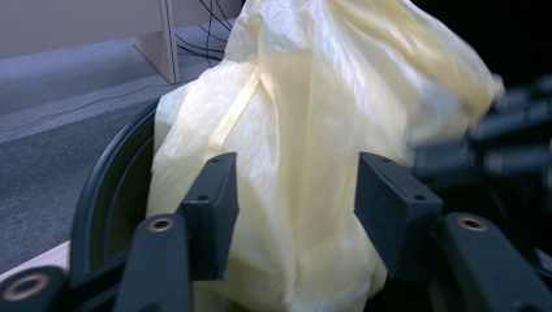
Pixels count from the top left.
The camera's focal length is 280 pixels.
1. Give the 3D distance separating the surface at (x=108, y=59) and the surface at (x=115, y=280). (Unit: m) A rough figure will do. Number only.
2.1
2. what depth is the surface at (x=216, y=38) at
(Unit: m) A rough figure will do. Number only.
2.1
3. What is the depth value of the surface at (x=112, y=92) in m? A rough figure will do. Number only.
1.6
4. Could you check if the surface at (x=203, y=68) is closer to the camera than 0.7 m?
nope
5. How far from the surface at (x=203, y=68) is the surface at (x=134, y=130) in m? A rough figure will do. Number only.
1.8
